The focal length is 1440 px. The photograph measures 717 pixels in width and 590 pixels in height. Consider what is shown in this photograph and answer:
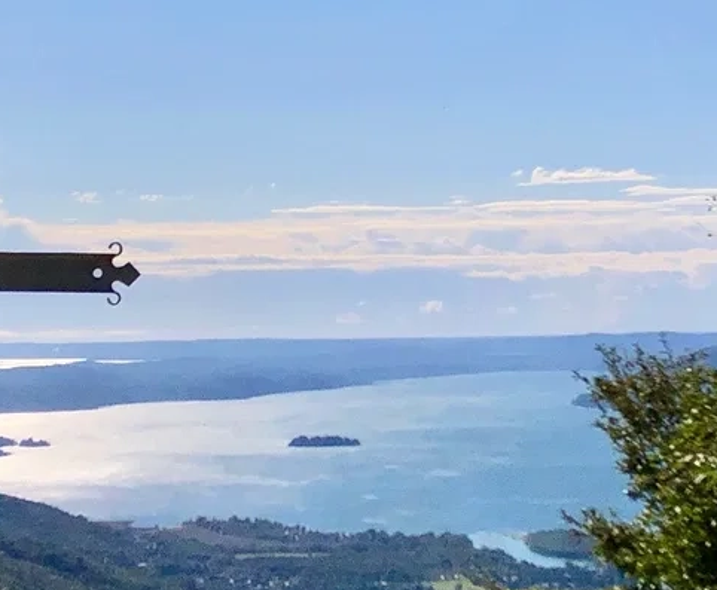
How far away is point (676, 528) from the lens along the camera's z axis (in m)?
13.2

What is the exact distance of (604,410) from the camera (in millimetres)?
24955

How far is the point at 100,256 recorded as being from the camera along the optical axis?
1082 cm

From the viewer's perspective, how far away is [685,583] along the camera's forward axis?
520 inches

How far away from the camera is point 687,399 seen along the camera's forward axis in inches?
620

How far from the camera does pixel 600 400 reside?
81.3 ft

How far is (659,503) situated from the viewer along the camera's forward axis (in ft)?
51.6

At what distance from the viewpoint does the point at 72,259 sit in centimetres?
1081

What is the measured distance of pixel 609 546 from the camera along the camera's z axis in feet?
68.9
